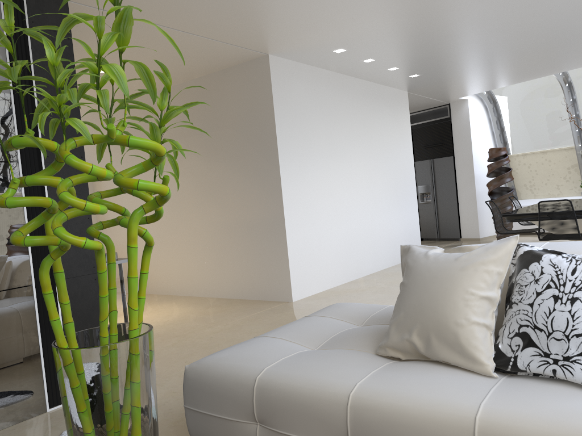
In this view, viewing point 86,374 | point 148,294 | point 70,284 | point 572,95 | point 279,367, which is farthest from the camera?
point 572,95

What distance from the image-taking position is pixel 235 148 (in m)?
6.26

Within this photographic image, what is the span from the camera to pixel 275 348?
95.2 inches

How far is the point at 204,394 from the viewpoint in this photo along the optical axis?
229 cm

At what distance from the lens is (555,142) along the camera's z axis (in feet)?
33.3

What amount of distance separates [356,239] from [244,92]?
102 inches

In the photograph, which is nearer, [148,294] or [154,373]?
[154,373]

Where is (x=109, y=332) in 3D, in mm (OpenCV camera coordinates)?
(-412, 260, 1144)

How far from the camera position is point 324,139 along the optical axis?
6660 millimetres

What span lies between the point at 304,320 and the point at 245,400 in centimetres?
85

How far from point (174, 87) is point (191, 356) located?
4.06 meters

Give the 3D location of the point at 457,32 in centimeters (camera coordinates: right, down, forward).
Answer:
(188, -210, 570)

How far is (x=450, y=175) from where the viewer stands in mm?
10691

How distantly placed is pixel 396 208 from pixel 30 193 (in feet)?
19.9

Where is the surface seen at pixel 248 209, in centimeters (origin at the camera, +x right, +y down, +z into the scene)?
(-53, -11, 622)

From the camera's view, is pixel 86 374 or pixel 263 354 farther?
pixel 263 354

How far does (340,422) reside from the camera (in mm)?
1849

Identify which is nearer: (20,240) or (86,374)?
(20,240)

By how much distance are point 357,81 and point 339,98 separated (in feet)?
2.17

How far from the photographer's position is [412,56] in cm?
654

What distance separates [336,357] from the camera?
219 cm

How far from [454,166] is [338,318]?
8449 mm

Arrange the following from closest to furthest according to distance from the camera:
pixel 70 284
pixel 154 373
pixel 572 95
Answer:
pixel 154 373 → pixel 70 284 → pixel 572 95
